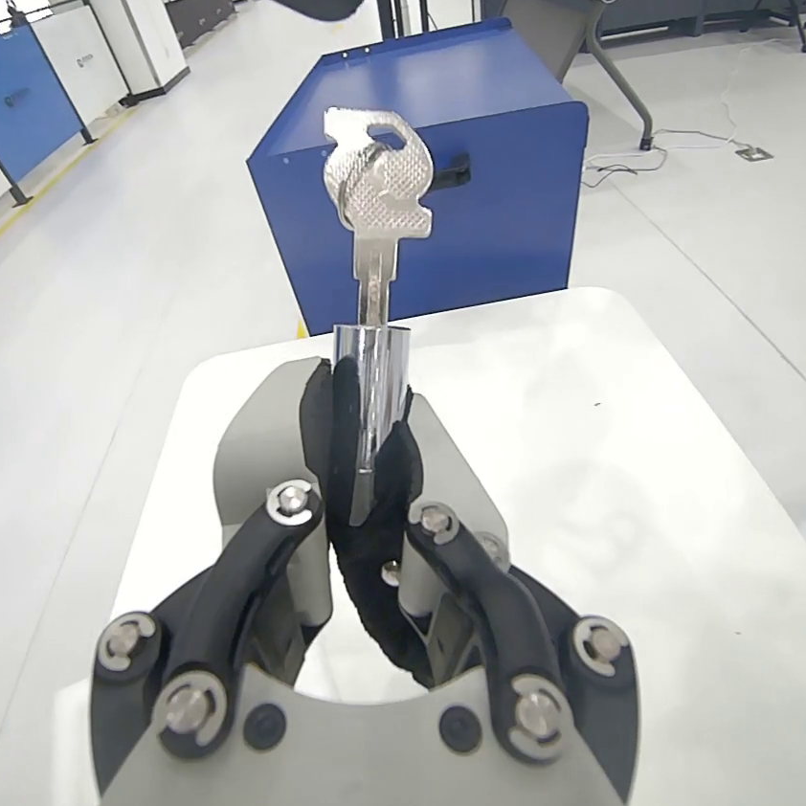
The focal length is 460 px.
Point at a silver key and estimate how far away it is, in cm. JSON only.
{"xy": [374, 185], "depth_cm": 10.9}
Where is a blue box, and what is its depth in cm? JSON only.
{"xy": [476, 93], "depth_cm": 60.4}
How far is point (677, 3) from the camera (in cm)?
312.0
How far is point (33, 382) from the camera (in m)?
1.829
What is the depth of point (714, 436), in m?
0.427
